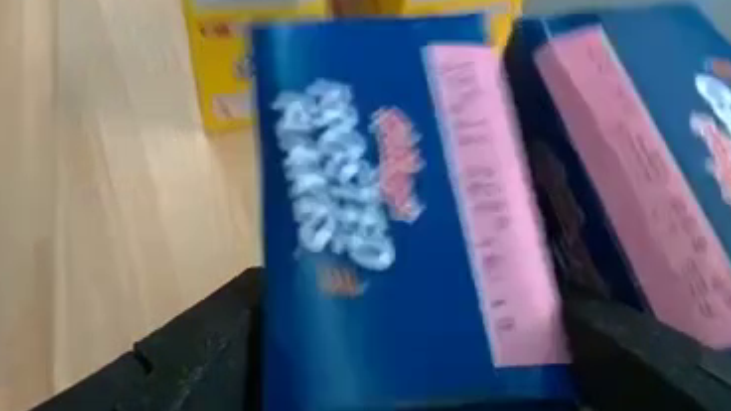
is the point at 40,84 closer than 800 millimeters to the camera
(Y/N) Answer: Y
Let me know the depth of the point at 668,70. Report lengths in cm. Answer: roughly 10.5 centimeters
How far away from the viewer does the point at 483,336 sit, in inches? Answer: roughly 3.2 inches
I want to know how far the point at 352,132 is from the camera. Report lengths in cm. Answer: roughly 9.5 centimeters
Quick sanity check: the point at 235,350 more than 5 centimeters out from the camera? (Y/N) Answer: Y
